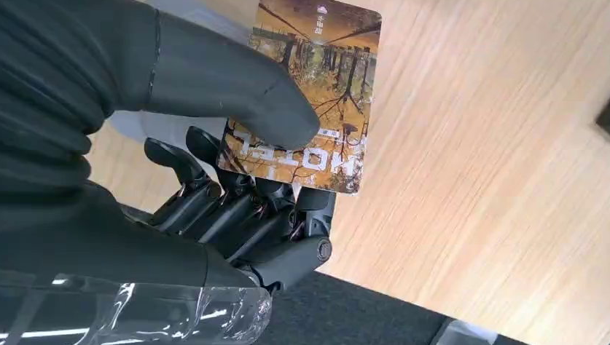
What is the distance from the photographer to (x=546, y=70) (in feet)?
0.76

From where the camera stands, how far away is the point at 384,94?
0.22 meters

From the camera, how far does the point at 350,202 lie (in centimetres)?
24.0

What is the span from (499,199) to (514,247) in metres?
0.05

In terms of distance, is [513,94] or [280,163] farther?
[513,94]

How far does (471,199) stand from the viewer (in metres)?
0.26

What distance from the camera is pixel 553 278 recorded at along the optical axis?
0.981ft

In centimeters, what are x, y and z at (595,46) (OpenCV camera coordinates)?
(21.3, -9.3, 23.0)

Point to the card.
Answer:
(317,86)

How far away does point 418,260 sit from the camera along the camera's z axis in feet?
0.87

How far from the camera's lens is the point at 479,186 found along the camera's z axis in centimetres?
25.5

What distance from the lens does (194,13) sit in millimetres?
189

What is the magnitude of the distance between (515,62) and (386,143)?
109 mm

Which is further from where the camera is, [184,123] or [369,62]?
[184,123]

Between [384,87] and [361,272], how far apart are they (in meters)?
0.15

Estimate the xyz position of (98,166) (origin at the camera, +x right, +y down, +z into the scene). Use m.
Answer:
(-0.140, -0.004, 0.212)

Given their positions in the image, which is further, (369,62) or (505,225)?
(505,225)

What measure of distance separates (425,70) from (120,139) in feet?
0.70
